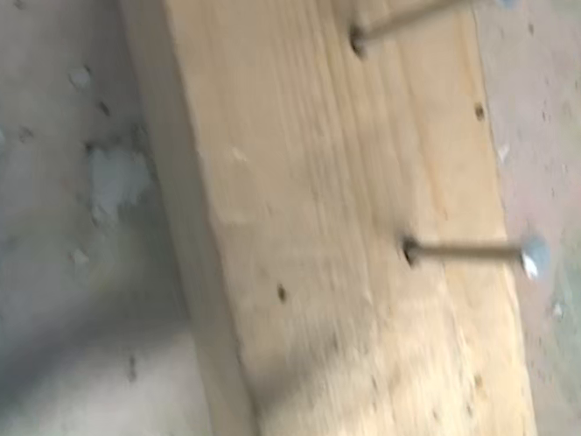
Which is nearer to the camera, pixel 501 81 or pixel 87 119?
pixel 87 119

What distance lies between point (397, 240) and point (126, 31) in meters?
0.08

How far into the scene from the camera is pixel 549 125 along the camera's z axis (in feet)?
0.69

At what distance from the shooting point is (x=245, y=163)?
0.413 ft

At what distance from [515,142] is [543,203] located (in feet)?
0.09

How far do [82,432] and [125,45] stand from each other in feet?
0.29

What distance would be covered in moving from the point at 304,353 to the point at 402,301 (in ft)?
0.09

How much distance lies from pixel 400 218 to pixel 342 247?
0.02 m

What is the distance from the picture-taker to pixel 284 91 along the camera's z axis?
5.05 inches

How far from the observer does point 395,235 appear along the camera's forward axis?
14.1 cm

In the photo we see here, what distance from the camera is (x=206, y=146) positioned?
0.12 m

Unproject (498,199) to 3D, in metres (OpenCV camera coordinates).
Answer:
(0.057, -0.004, 0.153)

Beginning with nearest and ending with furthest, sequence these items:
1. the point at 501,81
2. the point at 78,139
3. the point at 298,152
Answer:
the point at 298,152, the point at 78,139, the point at 501,81

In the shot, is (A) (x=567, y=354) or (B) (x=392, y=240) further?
(A) (x=567, y=354)

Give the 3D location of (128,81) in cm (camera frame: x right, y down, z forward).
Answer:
(-4.0, -3.2, 15.4)

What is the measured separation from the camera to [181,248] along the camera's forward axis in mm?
153

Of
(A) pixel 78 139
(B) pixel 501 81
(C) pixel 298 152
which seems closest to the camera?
(C) pixel 298 152

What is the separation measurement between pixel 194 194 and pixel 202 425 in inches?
2.65

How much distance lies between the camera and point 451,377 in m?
0.15

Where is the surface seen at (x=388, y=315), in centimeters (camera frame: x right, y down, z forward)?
(2.4, 2.2, 14.1)

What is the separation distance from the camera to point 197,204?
0.13m

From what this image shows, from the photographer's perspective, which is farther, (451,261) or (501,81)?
(501,81)

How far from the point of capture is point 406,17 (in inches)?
5.28
